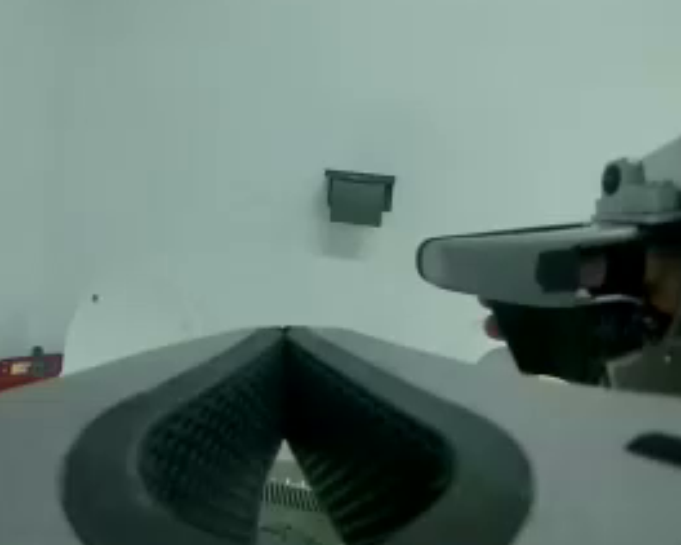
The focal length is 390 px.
[request] Find the depth of the spot at pixel (357, 215).
[reply] 0.989 m
[request] Find the depth of the spot at pixel (210, 14).
[reply] 0.977 m
[request] From the camera's point of view, is the spot at pixel (45, 151) more than 2.8 m away? True or false?
[reply] False
[request] Work out how far the spot at pixel (460, 153) is from the camera's viewpoint.
[reply] 1.026 m
[request] Please verify whether the lens is less than 1.8 m from the spot at pixel (370, 58). True or false?
[reply] True
[request] Looking at this photo, what's the depth of the spot at pixel (385, 226)?
[reply] 1.091 m
